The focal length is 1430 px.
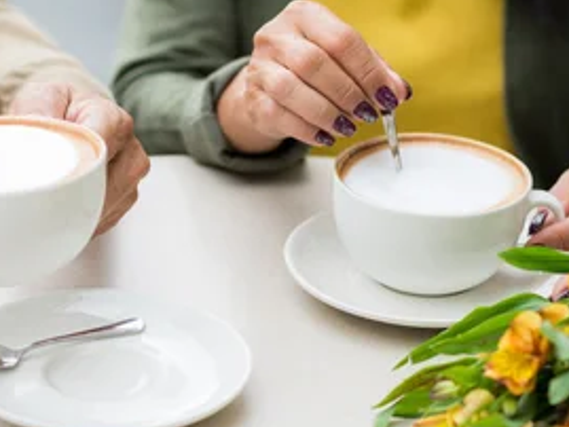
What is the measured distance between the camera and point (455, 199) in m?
0.96

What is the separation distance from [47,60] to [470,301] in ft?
1.49

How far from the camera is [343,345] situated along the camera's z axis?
3.11 ft

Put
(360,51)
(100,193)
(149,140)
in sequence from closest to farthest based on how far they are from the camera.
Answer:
(100,193) < (360,51) < (149,140)

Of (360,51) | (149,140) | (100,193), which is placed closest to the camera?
(100,193)

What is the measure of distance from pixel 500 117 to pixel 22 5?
280 cm

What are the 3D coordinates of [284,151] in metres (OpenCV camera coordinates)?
(0.00, -0.05, 1.20)

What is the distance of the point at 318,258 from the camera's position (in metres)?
1.04

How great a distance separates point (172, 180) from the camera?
1.20 meters

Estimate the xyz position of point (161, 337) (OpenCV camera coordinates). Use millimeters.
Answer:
(-80, 80, 924)

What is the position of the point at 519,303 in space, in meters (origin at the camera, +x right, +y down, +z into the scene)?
(0.13, 0.05, 0.81)

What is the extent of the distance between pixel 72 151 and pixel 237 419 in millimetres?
200

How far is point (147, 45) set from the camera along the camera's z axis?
1.44 meters

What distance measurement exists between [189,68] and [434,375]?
677 millimetres

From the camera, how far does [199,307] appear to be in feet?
3.24

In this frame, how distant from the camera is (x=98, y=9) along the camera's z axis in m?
3.99

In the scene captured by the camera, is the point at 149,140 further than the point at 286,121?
Yes

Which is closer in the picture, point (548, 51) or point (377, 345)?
point (377, 345)

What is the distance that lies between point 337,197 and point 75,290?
0.19 meters

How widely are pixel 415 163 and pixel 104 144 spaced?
0.23 meters

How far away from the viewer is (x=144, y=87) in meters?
1.38

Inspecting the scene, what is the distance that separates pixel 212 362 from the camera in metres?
0.90

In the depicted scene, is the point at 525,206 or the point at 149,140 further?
the point at 149,140
